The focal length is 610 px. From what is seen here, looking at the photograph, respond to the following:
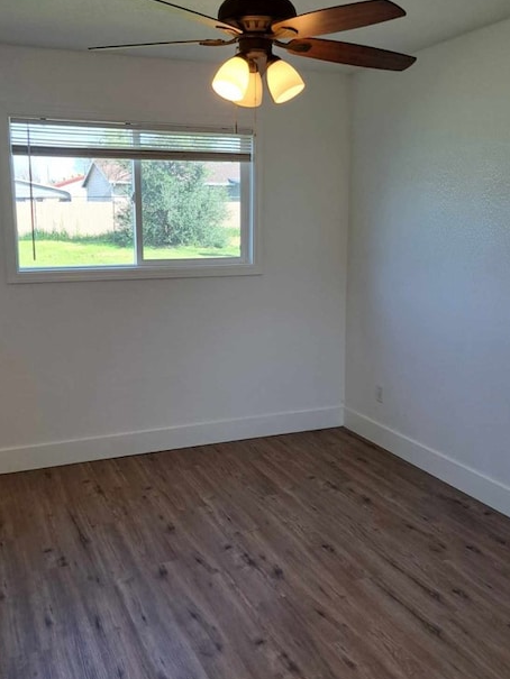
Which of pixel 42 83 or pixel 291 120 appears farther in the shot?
pixel 291 120

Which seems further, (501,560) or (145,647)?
(501,560)

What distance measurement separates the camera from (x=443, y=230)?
338 cm

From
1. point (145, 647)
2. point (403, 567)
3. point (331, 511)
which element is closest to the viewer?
point (145, 647)

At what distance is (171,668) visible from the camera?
82.0 inches

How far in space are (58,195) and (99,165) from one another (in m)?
0.30

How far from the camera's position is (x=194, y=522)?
3047mm

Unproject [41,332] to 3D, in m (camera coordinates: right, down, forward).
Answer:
(-1.25, -0.04, 3.53)

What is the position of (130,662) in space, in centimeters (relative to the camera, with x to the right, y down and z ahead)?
(-42, 109, 210)

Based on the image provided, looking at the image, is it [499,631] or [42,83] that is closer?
[499,631]

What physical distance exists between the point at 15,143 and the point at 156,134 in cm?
81

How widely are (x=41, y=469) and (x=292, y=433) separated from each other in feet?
5.45

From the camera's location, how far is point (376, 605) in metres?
2.43

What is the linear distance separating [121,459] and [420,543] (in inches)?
72.3

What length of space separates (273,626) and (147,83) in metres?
2.93

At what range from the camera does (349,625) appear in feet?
7.58

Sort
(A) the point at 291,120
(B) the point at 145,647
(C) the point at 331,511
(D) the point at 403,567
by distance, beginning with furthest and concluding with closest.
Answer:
1. (A) the point at 291,120
2. (C) the point at 331,511
3. (D) the point at 403,567
4. (B) the point at 145,647

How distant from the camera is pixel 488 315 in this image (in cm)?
315

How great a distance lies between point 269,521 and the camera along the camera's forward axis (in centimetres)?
307

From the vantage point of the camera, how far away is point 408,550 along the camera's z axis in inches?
111

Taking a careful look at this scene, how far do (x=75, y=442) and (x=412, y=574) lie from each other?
2073 millimetres

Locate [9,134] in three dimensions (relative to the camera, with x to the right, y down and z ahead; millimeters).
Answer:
(-1352, -1133, 3278)

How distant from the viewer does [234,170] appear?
388 centimetres
